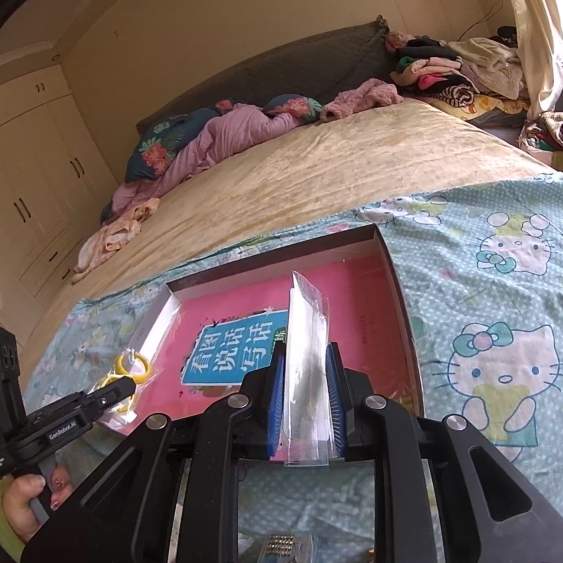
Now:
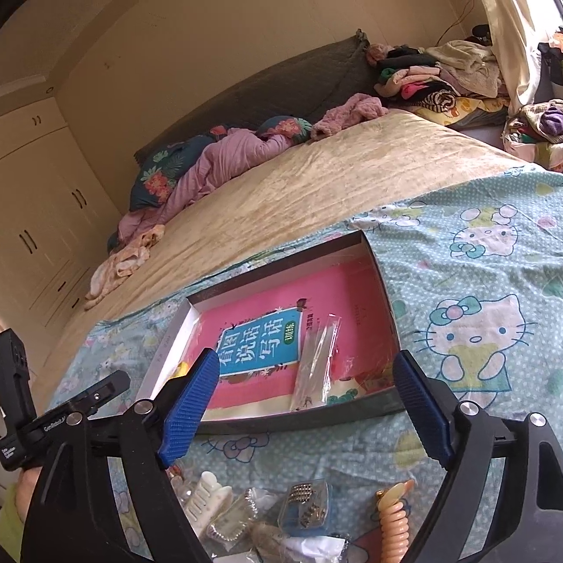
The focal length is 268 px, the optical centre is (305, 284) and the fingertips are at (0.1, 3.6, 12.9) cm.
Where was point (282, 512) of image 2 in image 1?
[259, 562]
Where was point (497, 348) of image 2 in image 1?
[528, 393]
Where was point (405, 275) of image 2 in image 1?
[424, 285]
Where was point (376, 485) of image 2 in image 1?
[369, 542]
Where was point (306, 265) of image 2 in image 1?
[306, 259]
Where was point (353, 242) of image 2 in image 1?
[363, 237]
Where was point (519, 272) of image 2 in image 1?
[555, 298]
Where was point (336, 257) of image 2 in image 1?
[342, 252]
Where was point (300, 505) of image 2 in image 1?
[279, 558]
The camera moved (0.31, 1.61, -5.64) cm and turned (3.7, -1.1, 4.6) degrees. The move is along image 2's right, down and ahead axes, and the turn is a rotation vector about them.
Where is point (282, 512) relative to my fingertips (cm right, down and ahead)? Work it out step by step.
Same point in image 1: (259, 562)
Lens distortion: too large to triangulate
Depth by eye: about 13.9 cm
Right of the camera: about -1.7 cm
Down from the camera: about 16.5 cm
From the fingertips = (right, down, depth) - fingertips = (-1.7, 16.5, 13.9) - (0.1, 3.6, 12.9) = (-1.8, 12.9, 1.0) cm
Between the fingers? no
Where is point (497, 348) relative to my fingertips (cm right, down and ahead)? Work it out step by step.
Same point in image 1: (528, 393)
Lens distortion: too large to triangulate
Depth by eye: about 17.0 cm
Right of the camera: about 15.5 cm
Down from the camera: about 5.2 cm
From the fingertips = (right, down, depth) - fingertips = (15.5, 5.2, 17.0) - (0.1, 3.6, 12.9) = (15.4, 1.6, 4.1) cm
Between the fingers? no
